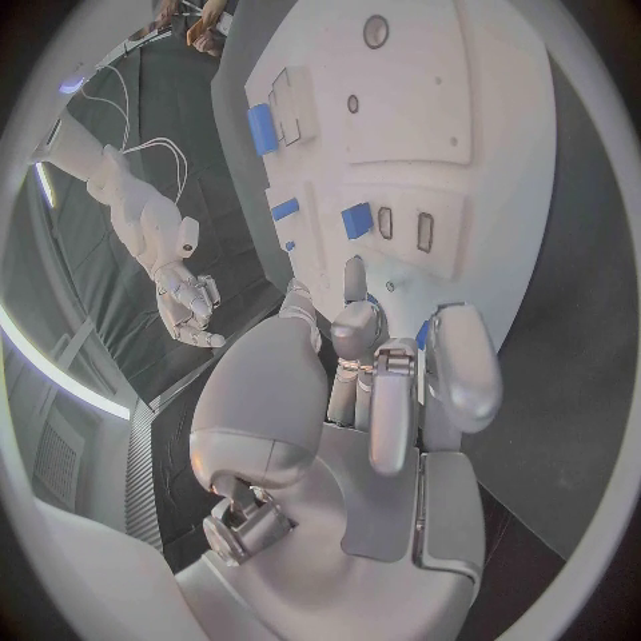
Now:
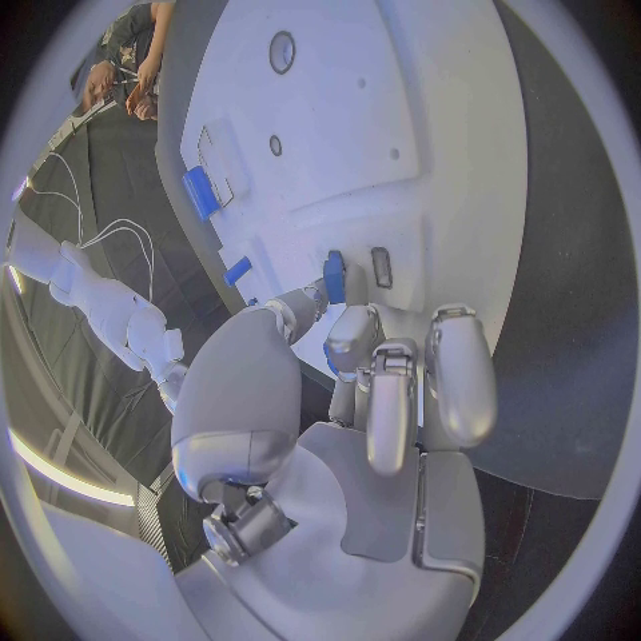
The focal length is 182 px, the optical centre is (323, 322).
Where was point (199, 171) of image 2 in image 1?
[265, 109]
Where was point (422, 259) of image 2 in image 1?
[460, 233]
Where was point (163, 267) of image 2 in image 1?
[200, 198]
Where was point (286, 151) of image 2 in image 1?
[361, 111]
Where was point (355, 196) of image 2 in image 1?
[414, 167]
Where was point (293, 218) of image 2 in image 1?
[352, 171]
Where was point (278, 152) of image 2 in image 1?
[354, 110]
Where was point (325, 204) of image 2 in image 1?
[385, 167]
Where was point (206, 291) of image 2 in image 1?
[237, 232]
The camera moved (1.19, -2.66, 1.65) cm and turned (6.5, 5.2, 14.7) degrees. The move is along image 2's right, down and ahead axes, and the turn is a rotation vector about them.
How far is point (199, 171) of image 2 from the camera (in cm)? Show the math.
Match in image 1: (265, 109)
Lens distortion: too large to triangulate
Depth: about 17.8 cm
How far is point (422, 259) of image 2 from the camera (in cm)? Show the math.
Match in image 1: (460, 233)
Lens distortion: too large to triangulate
Depth: about 8.8 cm
